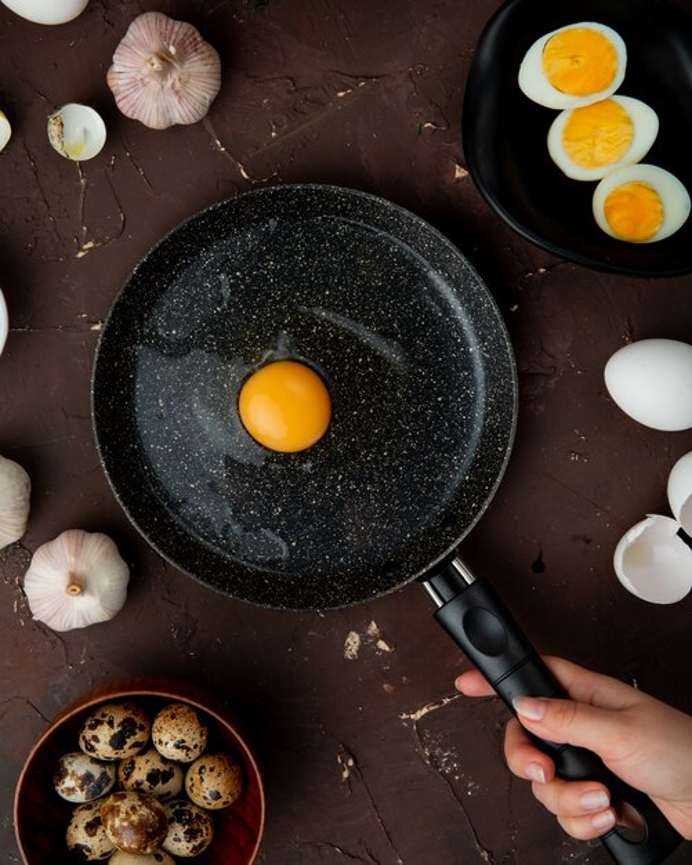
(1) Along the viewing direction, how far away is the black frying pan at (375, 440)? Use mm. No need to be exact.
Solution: approximately 604 millimetres
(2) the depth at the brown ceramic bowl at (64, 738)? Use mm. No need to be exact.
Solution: approximately 595 millimetres
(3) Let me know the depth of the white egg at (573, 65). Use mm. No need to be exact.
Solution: approximately 578 millimetres
